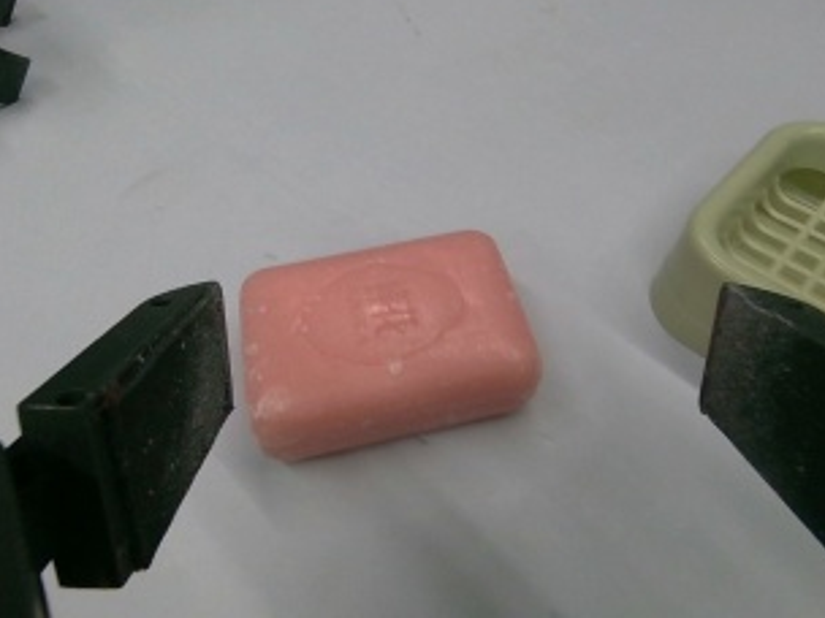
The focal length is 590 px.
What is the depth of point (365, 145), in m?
0.24
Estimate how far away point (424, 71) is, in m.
0.28
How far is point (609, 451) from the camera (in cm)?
16.3
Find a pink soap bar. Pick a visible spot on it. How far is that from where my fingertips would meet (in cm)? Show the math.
Where the fingertips would meet: at (463, 326), depth ≈ 11.2 cm
Pink soap bar: at (392, 351), depth ≈ 15.2 cm
Forward = object depth - fingertip depth = 15.2 - 11.2 = 4.0 cm
Right of the fingertips ≈ -1.5 cm
Down from the fingertips ≈ 0.9 cm
Straight-line distance = √(forward² + right² + down²) = √(4.0² + (-1.5)² + 0.9²) = 4.4 cm
